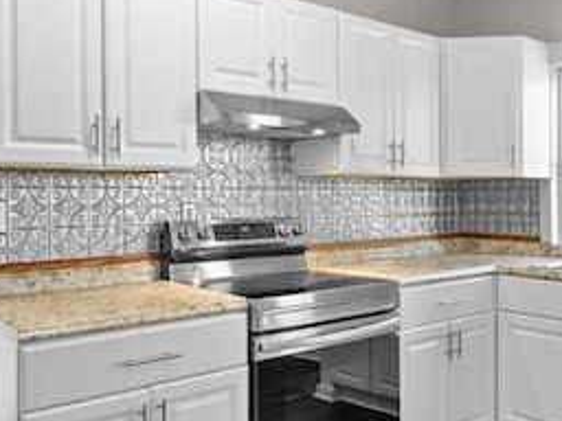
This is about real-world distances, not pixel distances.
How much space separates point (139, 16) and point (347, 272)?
143cm

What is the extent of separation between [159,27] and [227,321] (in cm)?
111

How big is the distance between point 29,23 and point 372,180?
212 centimetres

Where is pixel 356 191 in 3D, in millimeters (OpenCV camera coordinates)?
(416, -107, 3696)

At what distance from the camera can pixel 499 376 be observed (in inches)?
131

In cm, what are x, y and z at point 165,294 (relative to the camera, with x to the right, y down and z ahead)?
(-41, 30, 242)

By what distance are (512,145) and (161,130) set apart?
204 cm

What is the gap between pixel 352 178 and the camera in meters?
3.62

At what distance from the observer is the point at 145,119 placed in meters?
2.45

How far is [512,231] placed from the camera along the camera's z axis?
13.2ft

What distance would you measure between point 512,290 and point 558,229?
0.79 m

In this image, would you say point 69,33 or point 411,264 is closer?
point 69,33

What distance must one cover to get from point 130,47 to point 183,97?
27 centimetres

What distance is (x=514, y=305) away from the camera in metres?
3.26

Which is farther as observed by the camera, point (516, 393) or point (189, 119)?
point (516, 393)

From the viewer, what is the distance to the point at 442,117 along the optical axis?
3.70 m

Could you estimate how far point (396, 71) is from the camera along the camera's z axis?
344 centimetres

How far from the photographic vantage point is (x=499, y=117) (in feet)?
12.0

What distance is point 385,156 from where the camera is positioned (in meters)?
3.37

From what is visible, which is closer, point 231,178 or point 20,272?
point 20,272

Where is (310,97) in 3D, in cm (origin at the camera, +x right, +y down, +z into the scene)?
(13, -52, 303)

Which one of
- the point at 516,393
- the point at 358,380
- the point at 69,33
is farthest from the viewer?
the point at 516,393

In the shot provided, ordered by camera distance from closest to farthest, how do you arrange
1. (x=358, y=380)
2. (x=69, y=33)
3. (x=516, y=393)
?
(x=69, y=33) < (x=358, y=380) < (x=516, y=393)
